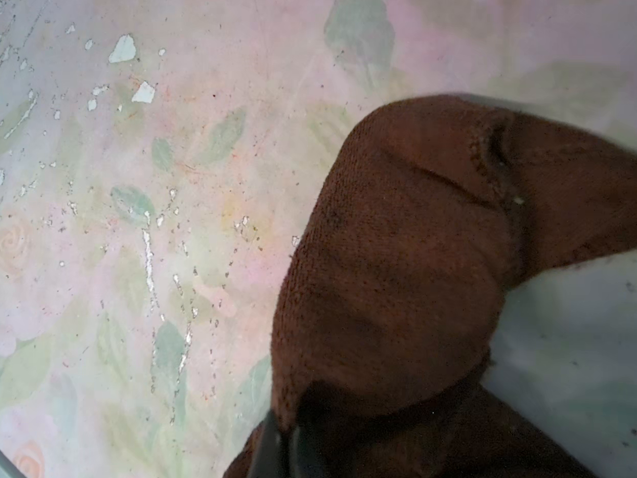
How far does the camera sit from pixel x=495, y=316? about 5.4 in
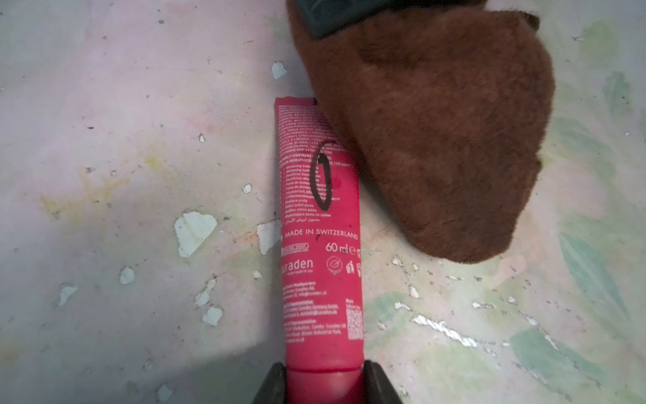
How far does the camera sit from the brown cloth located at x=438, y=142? about 3.9 in
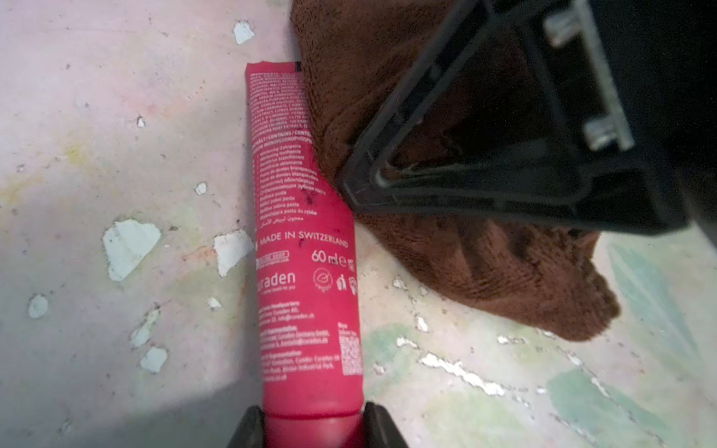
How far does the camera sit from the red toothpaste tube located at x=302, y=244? about 3.8 in
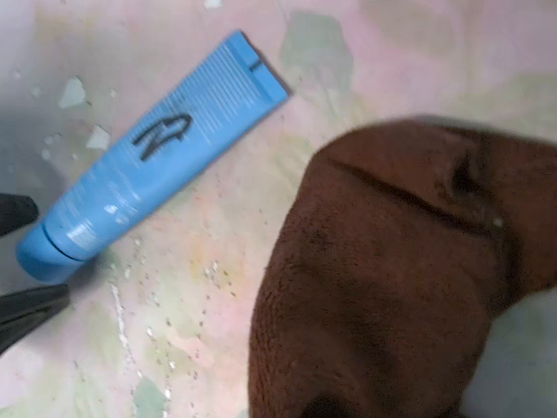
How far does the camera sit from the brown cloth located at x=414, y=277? about 4.9 in
